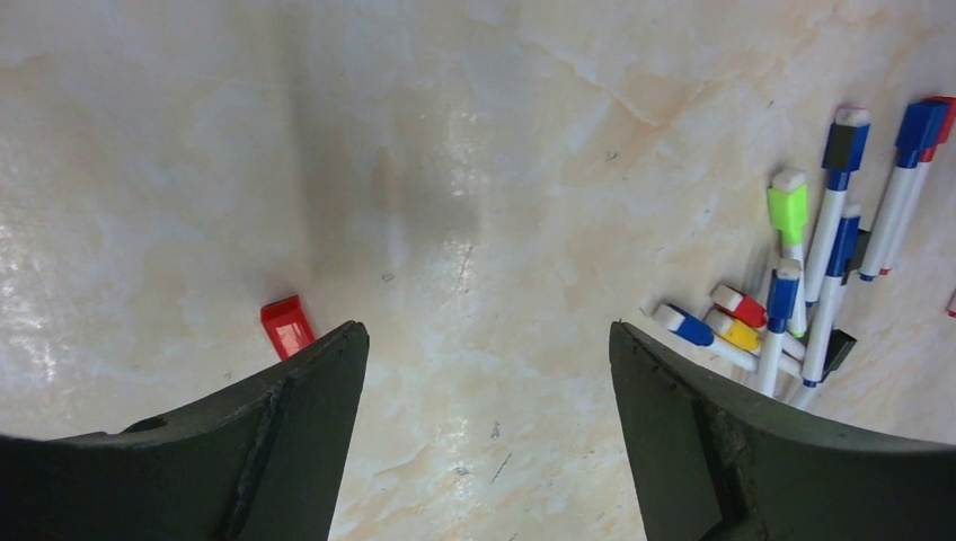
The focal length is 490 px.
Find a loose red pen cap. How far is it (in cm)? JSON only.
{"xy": [286, 326], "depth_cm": 15.8}
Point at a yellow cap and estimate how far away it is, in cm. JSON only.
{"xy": [738, 333], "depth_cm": 25.4}
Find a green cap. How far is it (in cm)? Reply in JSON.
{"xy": [787, 206], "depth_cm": 23.4}
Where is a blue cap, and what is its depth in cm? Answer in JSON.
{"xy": [843, 144], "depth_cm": 23.6}
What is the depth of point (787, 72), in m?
0.21
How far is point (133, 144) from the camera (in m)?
0.13
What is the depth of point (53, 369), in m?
0.14
